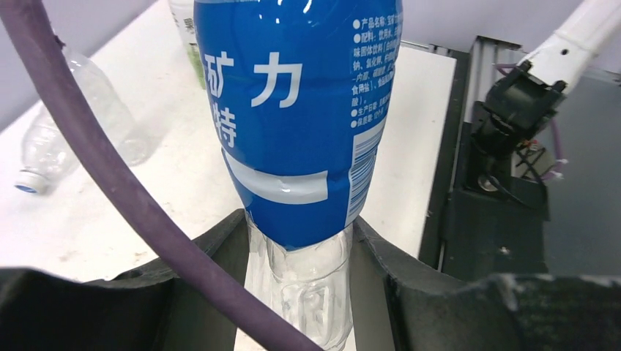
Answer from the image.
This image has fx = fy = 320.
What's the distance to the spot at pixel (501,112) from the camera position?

about 16.6 inches

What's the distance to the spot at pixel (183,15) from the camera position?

about 18.5 inches

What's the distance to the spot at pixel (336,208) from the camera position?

about 3.9 inches

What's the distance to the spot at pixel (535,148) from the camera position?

about 20.8 inches

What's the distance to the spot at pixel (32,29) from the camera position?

about 2.4 inches

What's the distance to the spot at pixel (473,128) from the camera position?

about 21.0 inches

